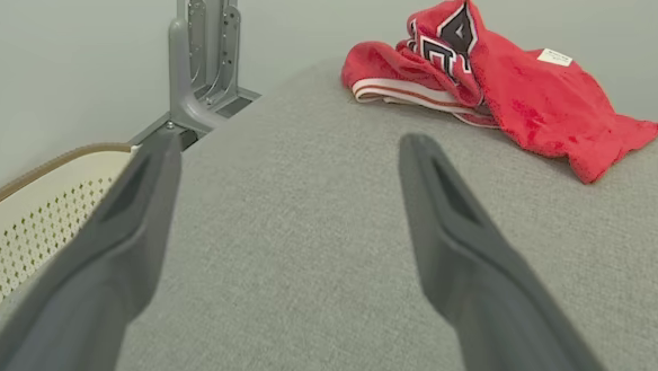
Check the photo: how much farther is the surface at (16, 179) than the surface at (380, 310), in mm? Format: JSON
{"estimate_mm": 343}
